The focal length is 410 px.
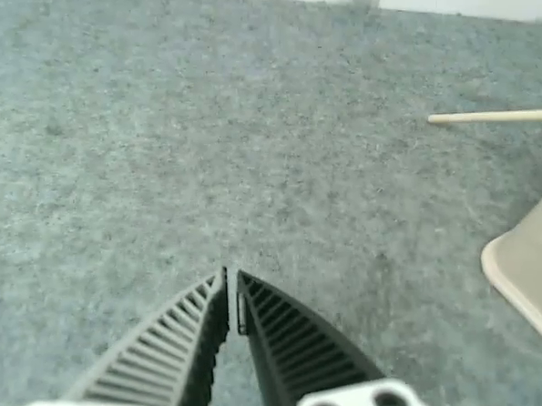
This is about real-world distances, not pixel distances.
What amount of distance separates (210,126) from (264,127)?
1.28 inches

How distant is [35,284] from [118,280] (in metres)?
0.038

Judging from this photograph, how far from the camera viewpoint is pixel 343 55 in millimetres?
292

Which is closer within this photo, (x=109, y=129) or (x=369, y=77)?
(x=109, y=129)

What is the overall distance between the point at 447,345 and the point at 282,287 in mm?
77

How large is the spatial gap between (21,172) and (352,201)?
0.592 ft

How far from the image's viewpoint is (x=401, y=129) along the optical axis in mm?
253

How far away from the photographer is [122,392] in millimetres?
78

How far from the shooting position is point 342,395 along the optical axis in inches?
2.81

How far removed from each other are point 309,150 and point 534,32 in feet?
0.723

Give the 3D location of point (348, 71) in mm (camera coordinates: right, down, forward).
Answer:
(53, -90, 282)

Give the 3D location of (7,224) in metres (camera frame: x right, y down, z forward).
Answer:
(-0.132, 0.011, 0.207)

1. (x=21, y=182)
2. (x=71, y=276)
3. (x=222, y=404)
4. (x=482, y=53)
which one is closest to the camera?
(x=222, y=404)

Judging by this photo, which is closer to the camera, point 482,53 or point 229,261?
point 229,261

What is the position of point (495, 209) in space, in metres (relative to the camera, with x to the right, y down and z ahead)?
(0.120, 0.004, 0.220)

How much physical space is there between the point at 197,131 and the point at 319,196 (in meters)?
0.084

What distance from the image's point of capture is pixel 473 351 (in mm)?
179

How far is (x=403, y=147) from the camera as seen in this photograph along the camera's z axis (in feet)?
0.805

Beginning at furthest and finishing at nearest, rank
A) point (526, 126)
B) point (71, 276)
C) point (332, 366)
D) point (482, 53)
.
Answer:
point (482, 53)
point (526, 126)
point (71, 276)
point (332, 366)

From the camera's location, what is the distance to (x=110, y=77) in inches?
10.68

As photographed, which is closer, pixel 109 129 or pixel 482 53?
pixel 109 129

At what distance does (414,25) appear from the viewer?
315 millimetres

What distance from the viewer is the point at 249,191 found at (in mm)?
224
